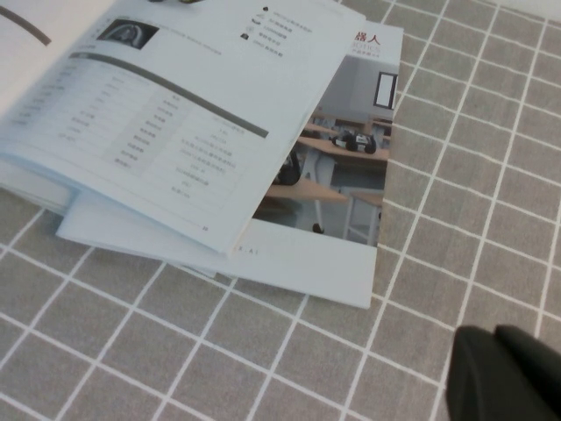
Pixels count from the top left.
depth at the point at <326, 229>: 0.377 m.
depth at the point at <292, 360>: 0.330 m.
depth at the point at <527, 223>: 0.401 m.
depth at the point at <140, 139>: 0.380 m.
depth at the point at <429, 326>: 0.349 m.
